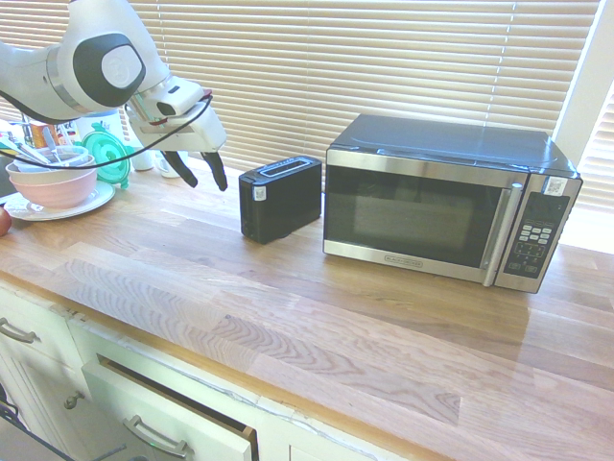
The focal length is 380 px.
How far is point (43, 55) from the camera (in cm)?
49.0
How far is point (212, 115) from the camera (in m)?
0.613
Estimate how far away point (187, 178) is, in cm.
75.6
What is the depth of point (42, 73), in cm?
48.8
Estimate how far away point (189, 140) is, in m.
0.645
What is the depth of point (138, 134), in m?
0.705
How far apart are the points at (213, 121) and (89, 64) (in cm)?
18.9
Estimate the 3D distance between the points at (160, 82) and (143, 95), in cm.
3.4
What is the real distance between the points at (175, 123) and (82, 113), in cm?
13.8
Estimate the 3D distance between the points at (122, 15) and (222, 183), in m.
0.299
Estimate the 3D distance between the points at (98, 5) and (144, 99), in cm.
13.0
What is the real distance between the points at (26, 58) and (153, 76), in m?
0.157
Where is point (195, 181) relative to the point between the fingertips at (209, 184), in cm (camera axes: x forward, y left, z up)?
1.9, 3.4, 1.0
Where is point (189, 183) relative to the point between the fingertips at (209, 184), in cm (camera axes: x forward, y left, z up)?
1.0, 4.3, 0.3
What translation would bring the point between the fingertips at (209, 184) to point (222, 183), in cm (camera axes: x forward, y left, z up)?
-4.0, -3.4, -0.3
